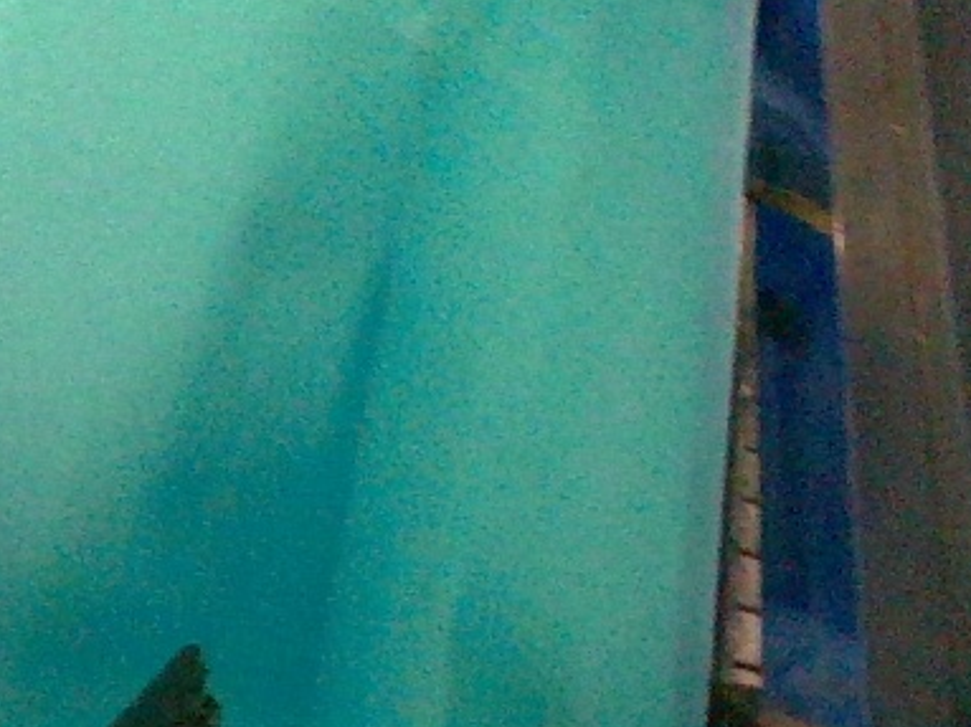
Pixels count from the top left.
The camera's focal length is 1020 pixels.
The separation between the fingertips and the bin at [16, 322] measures 91 millimetres.
